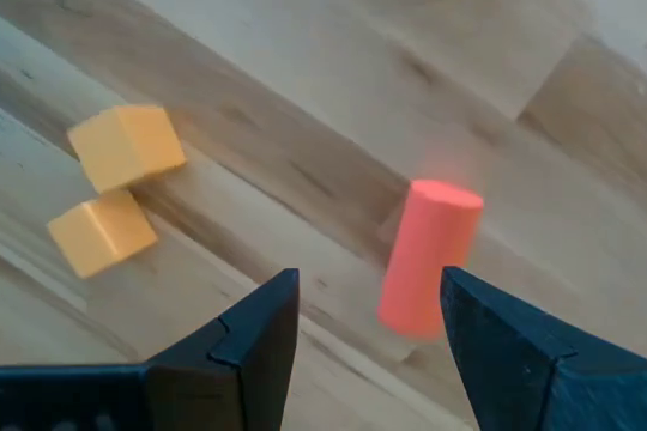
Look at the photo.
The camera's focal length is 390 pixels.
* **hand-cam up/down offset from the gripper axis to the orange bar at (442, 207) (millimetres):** 8 up
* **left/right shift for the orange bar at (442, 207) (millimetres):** 29 to the right
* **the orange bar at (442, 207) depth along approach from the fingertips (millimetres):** 42
